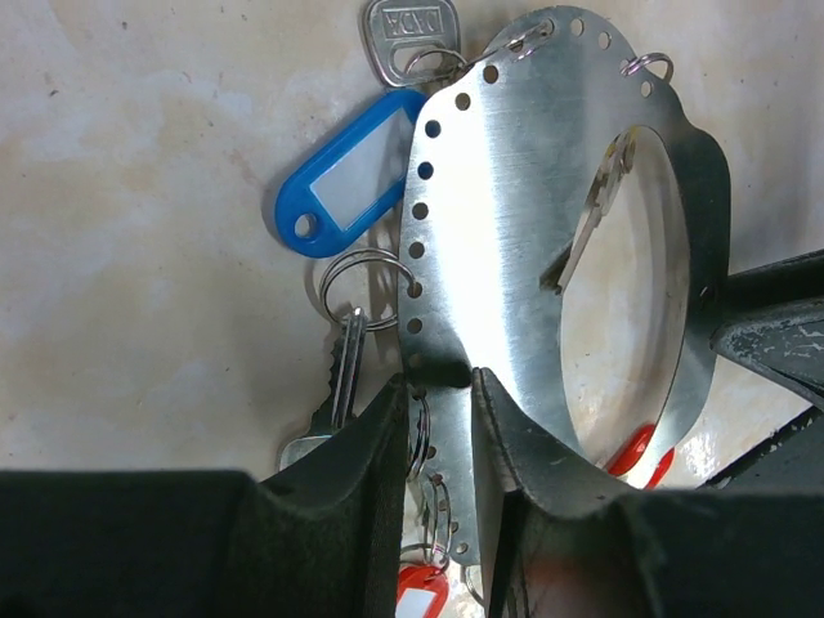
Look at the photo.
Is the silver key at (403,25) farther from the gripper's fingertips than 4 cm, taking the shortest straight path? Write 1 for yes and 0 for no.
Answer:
1
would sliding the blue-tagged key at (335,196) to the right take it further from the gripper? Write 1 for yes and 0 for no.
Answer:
0
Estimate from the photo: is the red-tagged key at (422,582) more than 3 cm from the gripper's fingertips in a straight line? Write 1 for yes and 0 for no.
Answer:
1
